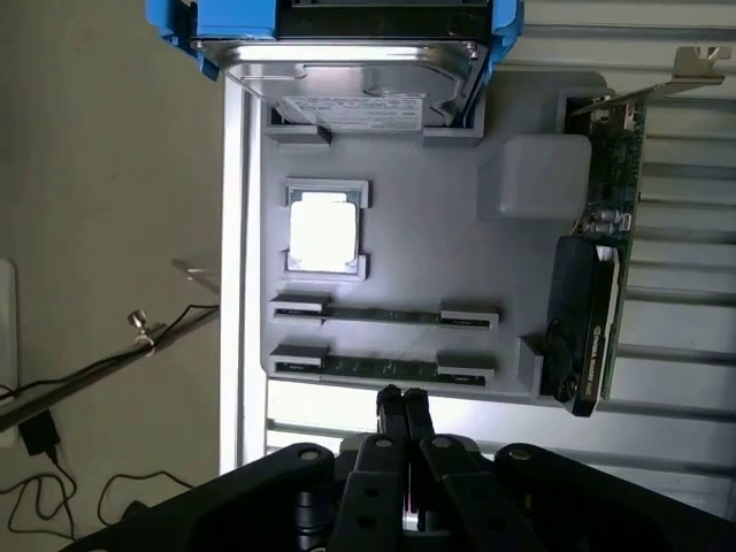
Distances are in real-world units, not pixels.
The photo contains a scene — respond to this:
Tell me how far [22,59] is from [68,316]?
70.4 centimetres

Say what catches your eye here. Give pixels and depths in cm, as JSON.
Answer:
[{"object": "chip", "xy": [327, 230], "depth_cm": 28.9}, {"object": "drive", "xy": [355, 82], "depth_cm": 17.3}, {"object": "inner ram stick", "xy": [385, 313], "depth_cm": 30.5}, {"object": "tray", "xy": [516, 265], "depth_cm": 29.0}, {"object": "outer ram stick", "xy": [381, 367], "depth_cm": 30.1}, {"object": "card", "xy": [610, 196], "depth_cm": 21.9}]

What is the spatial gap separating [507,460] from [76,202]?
4.662 ft

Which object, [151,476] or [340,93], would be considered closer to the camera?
[340,93]

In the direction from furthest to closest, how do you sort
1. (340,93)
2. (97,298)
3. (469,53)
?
(97,298) → (340,93) → (469,53)

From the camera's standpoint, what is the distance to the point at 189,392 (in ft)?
4.102

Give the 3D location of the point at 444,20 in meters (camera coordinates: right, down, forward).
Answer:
(0.024, -0.081, 0.140)

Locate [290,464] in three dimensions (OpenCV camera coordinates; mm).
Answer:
(-17, 40, 99)

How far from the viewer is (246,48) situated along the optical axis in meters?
0.152

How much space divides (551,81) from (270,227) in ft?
0.655

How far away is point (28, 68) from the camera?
120.1cm

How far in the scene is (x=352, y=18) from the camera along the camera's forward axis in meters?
0.143

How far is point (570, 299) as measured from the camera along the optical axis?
0.241m

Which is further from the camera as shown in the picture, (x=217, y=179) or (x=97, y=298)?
(x=97, y=298)

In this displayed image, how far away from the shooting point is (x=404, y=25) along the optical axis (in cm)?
14.2

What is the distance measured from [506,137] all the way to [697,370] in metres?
0.198

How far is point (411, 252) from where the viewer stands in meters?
0.298

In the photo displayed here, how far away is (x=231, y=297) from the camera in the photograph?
32.4 cm
